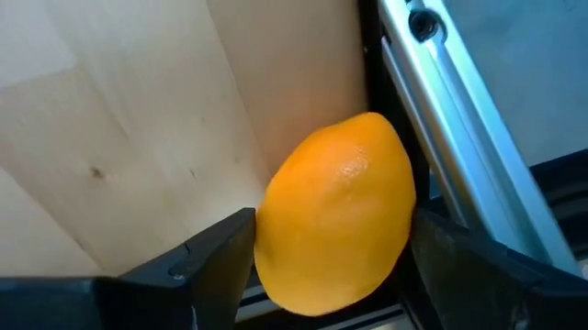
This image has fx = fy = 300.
<question>Quick sanity check: the orange-yellow lemon at (335, 225) more than 60 mm out from the camera? True or false?</question>
<answer>true</answer>
<question>Guess how far pixel (64, 104) is from the lens. Tell me briefly.</question>
<answer>I'd say 103 mm.</answer>
<question>what depth is pixel (55, 172) at
Tell me briefly.</question>
<answer>Its depth is about 116 mm.</answer>
<question>Of pixel (118, 47) and pixel (552, 91), which lies nearer to the camera? Tell me briefly.</question>
<answer>Pixel (118, 47) is nearer.</answer>
<question>distance from camera to pixel (48, 104)? Tell me briefly.</question>
<answer>The camera is 103 mm from pixel (48, 104).</answer>
<question>Depth reading at the aluminium frame rail at (459, 137)? Tell me briefly.</question>
<answer>The aluminium frame rail at (459, 137) sits about 88 mm away.</answer>
<question>Work out how far pixel (73, 76) is from the camera's viewpoint. Tell me briefly.</question>
<answer>99 mm or so.</answer>
<question>Can you estimate how far pixel (55, 172) is from the orange-yellow lemon at (335, 225)? Tell me briefly.</question>
<answer>I'd say 111 mm.</answer>
